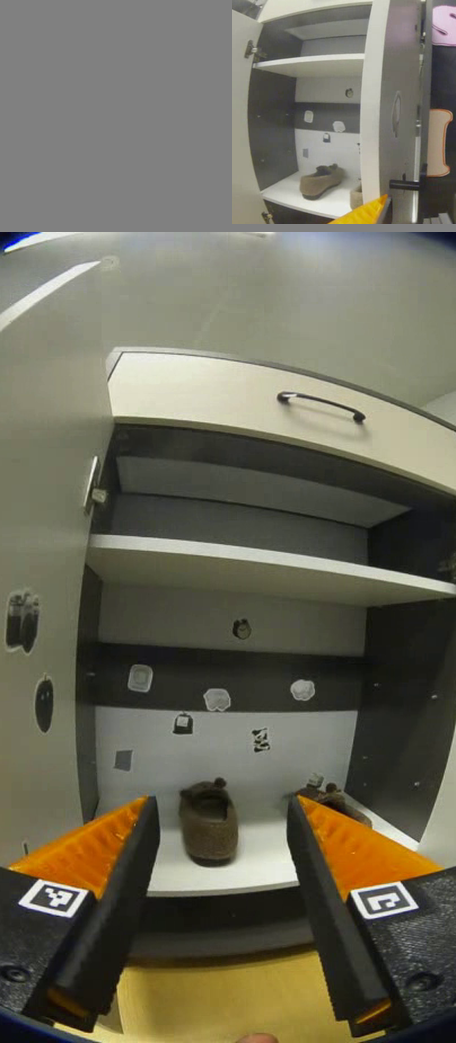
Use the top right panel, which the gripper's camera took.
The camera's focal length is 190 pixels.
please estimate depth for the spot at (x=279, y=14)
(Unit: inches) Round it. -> 20 inches
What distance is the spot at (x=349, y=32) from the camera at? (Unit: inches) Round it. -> 25 inches
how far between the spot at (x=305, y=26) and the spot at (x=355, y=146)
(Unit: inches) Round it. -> 21 inches
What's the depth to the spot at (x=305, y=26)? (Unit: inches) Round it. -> 23 inches
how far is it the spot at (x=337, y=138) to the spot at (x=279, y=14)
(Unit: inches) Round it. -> 22 inches
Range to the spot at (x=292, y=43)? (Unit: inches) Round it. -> 28 inches
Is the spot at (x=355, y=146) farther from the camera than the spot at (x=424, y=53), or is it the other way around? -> the spot at (x=355, y=146)
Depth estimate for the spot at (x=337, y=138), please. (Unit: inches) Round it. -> 30 inches
